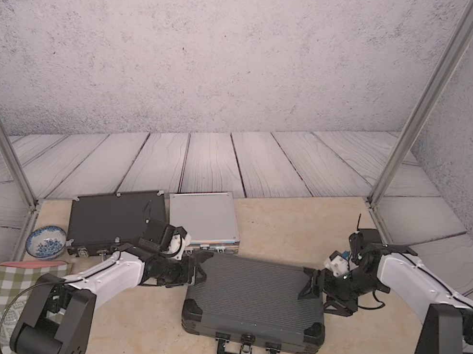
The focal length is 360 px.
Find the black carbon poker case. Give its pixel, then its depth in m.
(110, 216), 1.121 m
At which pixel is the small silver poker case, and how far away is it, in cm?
(211, 219), 109.8 cm
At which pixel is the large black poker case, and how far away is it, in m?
(255, 310), 0.867 m
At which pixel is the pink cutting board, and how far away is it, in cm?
(39, 263), 105.9 cm
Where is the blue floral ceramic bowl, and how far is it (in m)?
(47, 242), 1.104 m
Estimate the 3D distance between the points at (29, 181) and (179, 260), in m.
0.658
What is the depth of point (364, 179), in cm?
121.4
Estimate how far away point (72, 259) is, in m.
1.079
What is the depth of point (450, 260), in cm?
93.3
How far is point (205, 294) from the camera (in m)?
0.902
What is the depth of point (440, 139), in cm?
95.7
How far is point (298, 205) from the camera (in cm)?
123.0
